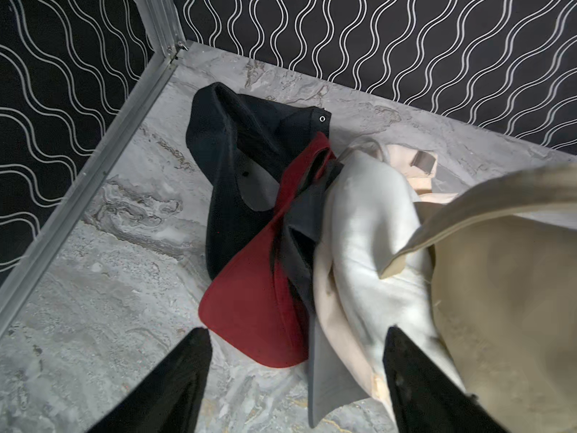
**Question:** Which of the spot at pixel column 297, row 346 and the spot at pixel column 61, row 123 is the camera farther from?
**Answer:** the spot at pixel column 61, row 123

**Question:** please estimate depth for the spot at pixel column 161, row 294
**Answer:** 28.3 cm

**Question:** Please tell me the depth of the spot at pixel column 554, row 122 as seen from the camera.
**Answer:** 42.4 cm

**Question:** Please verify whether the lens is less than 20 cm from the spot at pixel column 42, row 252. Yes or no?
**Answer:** no

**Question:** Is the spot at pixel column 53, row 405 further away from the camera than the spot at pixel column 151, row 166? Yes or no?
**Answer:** no

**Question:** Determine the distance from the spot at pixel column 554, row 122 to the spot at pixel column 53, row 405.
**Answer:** 80.5 cm

